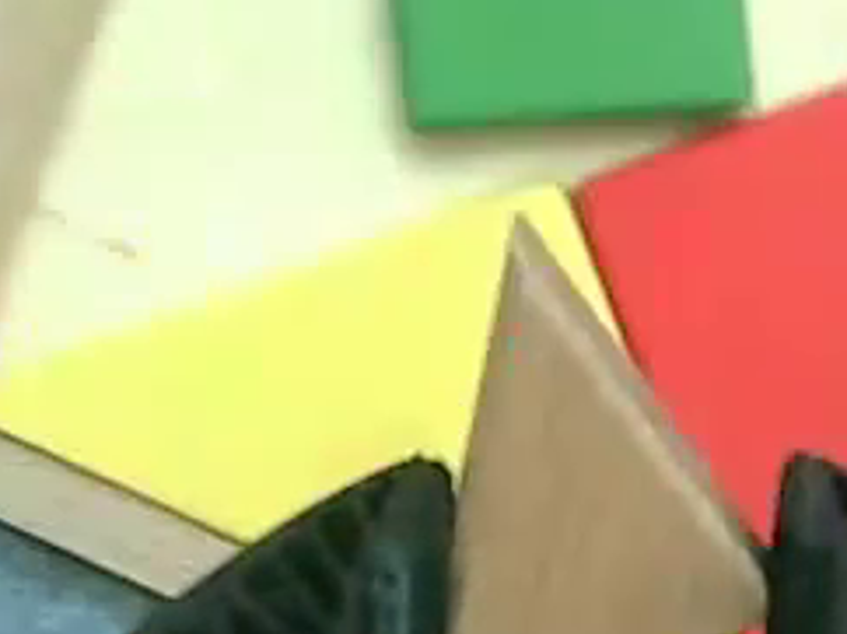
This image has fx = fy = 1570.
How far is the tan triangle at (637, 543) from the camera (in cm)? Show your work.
Actual size ≈ 2.2 cm
Opposite edges: (456, 512), (756, 564)
Apparent size = sqrt((756 - 456)^2 + (564 - 512)^2) = 304 px
Depth = focal length * actual size / apparent size = 1570 * 2.2 / 304 = 11.4 cm
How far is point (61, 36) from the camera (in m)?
0.160
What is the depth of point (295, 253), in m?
0.168
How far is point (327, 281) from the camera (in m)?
0.161
